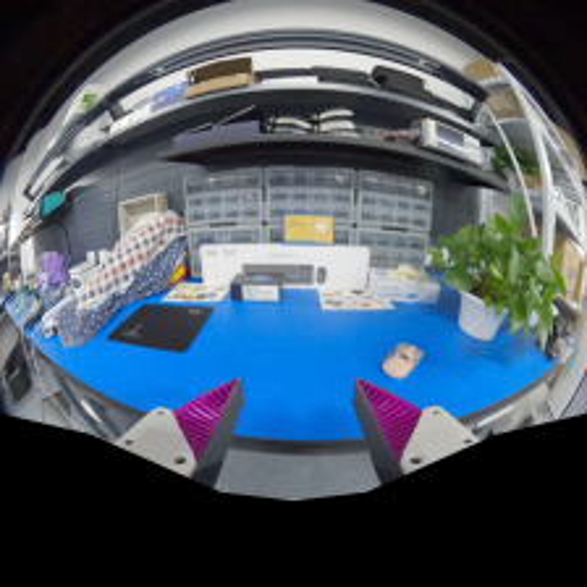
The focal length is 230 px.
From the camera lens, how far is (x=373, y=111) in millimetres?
598

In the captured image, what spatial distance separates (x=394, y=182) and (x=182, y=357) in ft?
2.534

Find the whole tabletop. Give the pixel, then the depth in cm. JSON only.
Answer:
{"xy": [289, 362], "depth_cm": 40.9}

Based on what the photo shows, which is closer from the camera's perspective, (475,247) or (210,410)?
(210,410)

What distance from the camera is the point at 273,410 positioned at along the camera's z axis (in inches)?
12.05

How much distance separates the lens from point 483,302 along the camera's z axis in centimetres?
37.7

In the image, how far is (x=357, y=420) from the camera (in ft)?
0.924

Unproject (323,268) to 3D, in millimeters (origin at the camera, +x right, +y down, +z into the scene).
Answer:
(91, -74, 700)

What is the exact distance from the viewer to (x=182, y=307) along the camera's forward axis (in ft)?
1.994

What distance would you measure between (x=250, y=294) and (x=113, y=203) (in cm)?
98.1

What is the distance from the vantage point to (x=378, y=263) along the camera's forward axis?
75.2 cm

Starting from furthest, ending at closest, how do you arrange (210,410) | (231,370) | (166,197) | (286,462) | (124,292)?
(286,462) → (166,197) → (124,292) → (231,370) → (210,410)

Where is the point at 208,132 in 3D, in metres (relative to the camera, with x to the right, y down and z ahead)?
(-0.262, -0.489, 0.534)

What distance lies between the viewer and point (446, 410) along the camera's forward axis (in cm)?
26.9

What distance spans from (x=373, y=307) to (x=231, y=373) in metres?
0.414

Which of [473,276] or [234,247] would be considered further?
[234,247]

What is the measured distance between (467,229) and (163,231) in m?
0.959

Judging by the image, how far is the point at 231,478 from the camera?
30.63 inches
